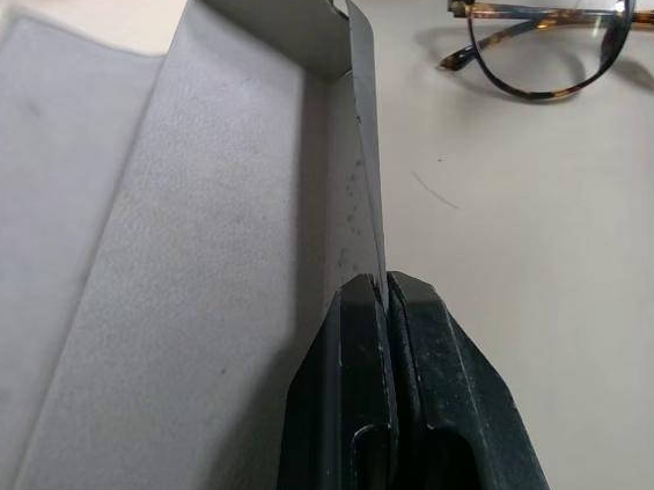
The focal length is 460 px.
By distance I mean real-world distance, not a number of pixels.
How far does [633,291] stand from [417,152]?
72 millimetres

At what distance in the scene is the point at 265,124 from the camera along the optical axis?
0.139m

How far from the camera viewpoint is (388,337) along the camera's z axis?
7.3 cm

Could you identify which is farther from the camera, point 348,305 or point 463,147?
point 463,147

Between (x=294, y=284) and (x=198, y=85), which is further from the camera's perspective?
(x=198, y=85)

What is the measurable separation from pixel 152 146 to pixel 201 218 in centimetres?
2.8

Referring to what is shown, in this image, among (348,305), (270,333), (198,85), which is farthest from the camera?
(198,85)

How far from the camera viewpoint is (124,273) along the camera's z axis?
0.097m

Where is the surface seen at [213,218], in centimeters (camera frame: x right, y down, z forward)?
(-2.7, -0.6, 11.1)

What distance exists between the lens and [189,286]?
0.098 m

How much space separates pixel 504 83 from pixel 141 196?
12.7 cm

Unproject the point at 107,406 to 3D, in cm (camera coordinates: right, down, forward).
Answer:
(-3.9, 2.9, 8.1)

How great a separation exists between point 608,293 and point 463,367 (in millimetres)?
78

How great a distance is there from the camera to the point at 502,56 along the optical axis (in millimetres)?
166

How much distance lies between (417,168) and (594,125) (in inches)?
2.51

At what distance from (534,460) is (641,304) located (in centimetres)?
8.4

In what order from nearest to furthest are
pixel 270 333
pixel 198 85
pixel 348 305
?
pixel 348 305
pixel 270 333
pixel 198 85

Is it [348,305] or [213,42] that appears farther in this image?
[213,42]

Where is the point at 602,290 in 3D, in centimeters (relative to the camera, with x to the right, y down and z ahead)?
(7.4, 1.2, 11.9)

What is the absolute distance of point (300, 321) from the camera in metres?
0.101

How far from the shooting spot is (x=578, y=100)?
154 mm

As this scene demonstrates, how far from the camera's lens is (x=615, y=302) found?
0.117 meters

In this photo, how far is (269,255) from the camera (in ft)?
0.361
